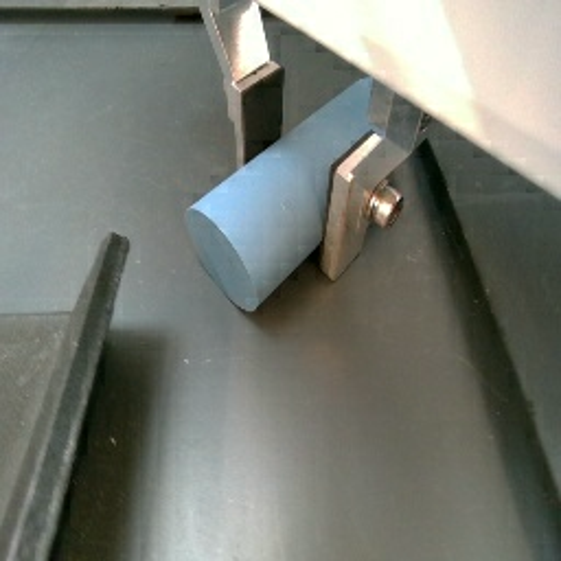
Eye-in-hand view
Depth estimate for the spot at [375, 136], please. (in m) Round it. 0.12 m
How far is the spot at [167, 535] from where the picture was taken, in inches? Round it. 4 in
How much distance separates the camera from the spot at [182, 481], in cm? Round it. 10 cm
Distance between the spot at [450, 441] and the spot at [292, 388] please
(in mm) 51 mm
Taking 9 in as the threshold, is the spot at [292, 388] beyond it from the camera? no
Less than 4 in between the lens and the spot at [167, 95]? no
